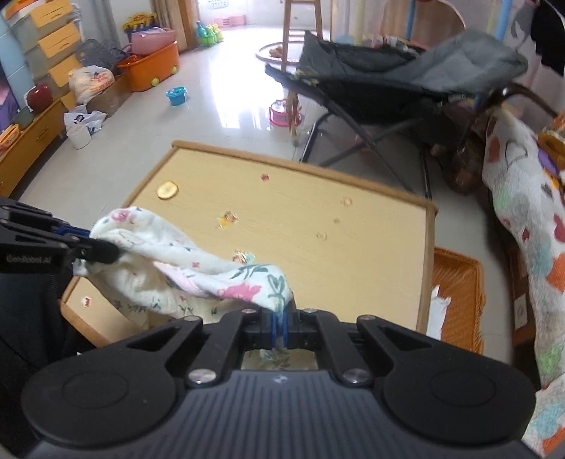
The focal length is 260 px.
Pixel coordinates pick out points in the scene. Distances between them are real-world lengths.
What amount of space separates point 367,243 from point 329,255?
0.06m

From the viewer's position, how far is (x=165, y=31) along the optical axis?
149.6 cm

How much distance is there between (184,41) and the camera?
7.067 feet

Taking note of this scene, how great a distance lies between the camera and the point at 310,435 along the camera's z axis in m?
0.04

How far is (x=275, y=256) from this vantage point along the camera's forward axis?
33.9cm

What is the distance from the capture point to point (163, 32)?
1.48 metres

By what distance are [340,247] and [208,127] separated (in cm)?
126.1

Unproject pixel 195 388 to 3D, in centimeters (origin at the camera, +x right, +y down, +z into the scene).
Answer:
(-2.0, 3.5, 5.2)

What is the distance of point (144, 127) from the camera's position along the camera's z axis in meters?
1.40

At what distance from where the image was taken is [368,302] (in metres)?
0.30

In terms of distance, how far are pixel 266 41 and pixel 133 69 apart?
59.96 inches

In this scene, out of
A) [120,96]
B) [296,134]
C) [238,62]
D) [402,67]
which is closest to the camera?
[402,67]

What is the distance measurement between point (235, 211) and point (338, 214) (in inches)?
5.89

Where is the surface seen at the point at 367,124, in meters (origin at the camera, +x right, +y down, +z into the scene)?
(0.272, -0.355, 0.736)

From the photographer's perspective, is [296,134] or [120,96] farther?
[120,96]

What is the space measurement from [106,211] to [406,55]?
1.50 metres

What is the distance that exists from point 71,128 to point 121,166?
2.294 ft

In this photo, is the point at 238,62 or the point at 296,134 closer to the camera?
the point at 296,134

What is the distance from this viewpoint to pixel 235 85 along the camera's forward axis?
162.2cm

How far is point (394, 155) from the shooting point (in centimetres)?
115.0

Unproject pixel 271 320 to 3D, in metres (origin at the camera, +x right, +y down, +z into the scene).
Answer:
(-0.003, 0.033, 0.101)

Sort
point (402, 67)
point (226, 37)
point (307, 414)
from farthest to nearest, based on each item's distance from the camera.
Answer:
point (226, 37) → point (402, 67) → point (307, 414)

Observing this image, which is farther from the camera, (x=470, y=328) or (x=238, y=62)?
(x=238, y=62)
